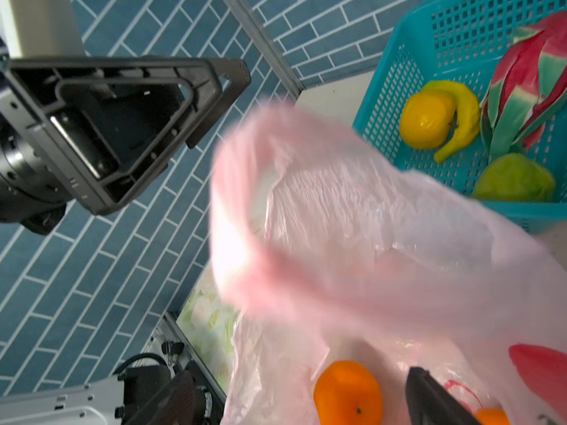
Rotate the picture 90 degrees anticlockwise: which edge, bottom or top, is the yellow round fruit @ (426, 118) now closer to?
top
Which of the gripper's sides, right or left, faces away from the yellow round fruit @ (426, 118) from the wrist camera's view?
left
